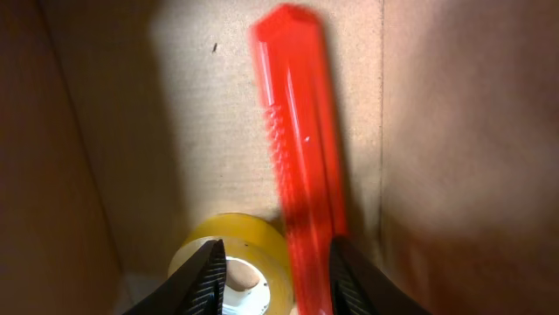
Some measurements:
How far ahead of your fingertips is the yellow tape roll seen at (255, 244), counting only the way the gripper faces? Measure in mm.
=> 19 millimeters
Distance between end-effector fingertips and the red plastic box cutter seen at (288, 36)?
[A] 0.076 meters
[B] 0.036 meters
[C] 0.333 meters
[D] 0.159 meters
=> [A] 0.076 meters
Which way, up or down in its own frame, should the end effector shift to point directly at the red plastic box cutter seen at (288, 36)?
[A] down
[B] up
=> [B] up
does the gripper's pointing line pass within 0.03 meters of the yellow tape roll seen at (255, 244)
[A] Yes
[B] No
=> [A] Yes
